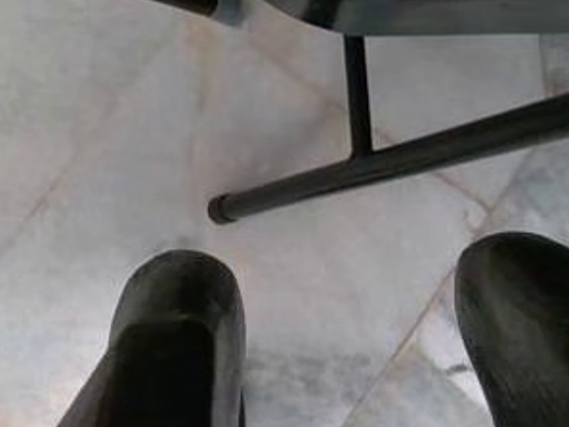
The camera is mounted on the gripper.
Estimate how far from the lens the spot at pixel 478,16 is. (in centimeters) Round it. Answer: 28
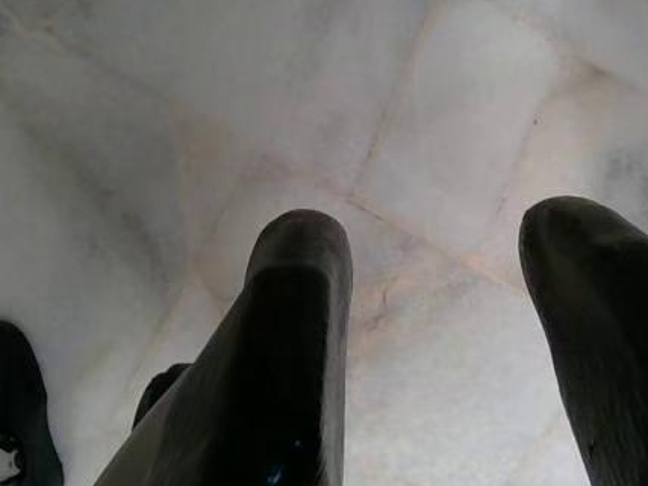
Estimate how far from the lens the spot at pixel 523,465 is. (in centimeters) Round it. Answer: 64
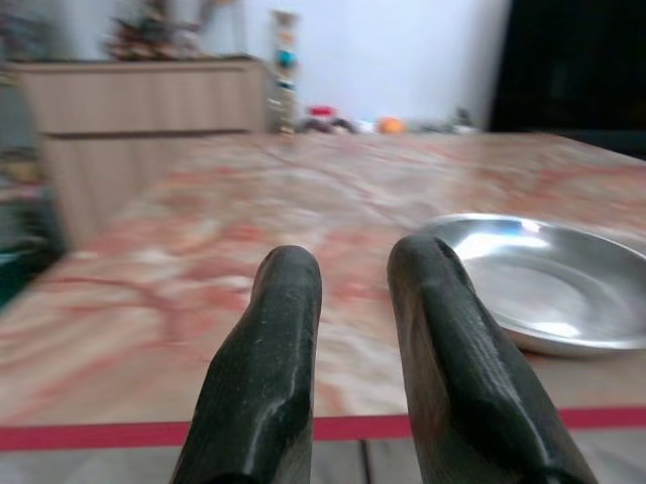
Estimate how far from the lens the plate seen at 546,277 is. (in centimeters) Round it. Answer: 36
